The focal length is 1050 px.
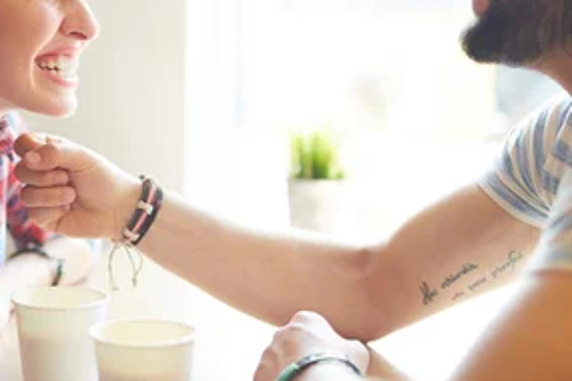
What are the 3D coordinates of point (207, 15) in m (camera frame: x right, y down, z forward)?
(-0.19, -0.42, 2.48)

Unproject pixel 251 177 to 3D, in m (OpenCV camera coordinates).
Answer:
(-0.08, -0.03, 2.58)

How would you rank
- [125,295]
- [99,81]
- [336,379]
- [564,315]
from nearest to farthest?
1. [564,315]
2. [336,379]
3. [125,295]
4. [99,81]

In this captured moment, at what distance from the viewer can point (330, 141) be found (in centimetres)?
228

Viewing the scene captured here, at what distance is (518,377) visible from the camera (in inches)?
31.6

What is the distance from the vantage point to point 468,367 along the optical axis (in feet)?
2.74

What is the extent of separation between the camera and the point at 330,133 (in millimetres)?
2295

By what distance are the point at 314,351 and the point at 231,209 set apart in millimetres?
1420

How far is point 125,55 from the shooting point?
2.31 meters

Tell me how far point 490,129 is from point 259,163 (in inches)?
22.0

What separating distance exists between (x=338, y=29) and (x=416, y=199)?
1.49 ft

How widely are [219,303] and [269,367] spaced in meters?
0.47

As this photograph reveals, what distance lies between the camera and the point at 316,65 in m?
2.57

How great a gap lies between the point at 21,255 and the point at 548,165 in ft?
2.70

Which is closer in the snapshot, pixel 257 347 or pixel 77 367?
pixel 77 367

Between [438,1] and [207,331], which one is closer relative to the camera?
[207,331]

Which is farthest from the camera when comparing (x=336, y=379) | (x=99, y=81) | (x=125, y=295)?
(x=99, y=81)

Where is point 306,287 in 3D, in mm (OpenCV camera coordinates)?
(28, 138, 1511)

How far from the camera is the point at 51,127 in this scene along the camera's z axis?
2358 millimetres

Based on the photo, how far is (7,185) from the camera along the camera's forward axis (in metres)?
1.65

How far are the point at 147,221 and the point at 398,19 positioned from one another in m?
1.19

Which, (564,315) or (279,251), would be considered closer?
(564,315)

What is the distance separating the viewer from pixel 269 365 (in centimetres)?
118
